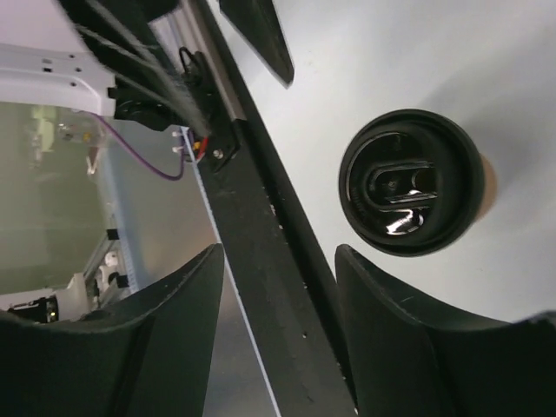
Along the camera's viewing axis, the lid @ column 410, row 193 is 0.193 m out.
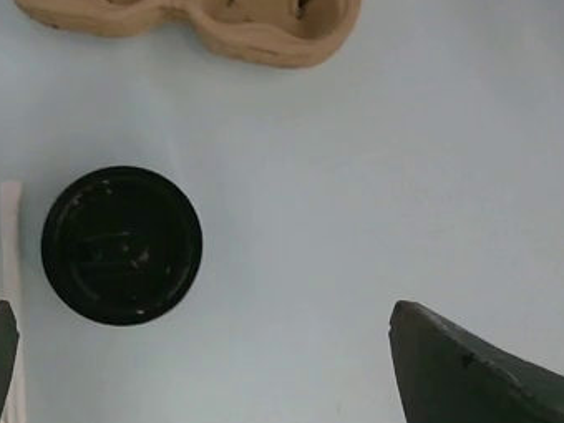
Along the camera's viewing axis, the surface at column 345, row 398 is 0.419 m out.
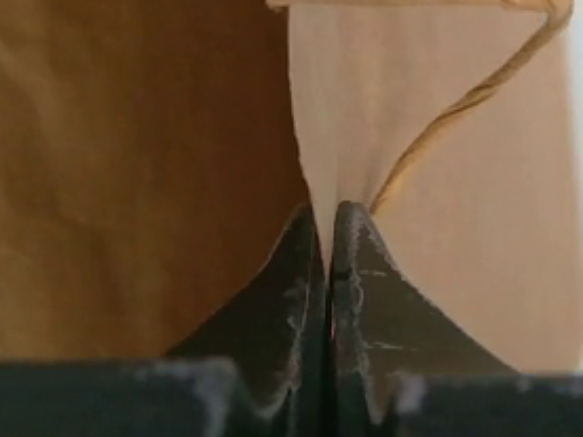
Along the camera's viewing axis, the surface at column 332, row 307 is 0.101 m out.
